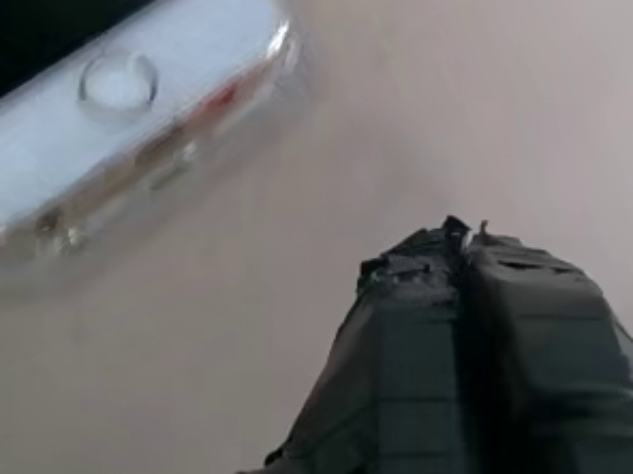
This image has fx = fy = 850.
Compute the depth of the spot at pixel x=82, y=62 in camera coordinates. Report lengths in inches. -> 4.8 inches.
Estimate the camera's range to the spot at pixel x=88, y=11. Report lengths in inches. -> 4.9 inches.
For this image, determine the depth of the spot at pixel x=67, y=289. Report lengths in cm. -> 11.8 centimeters.
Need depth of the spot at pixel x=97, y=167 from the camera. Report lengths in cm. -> 11.6 centimeters.
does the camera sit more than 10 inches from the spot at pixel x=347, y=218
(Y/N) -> N.
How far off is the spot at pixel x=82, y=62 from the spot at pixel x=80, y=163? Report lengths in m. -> 0.016 meters.
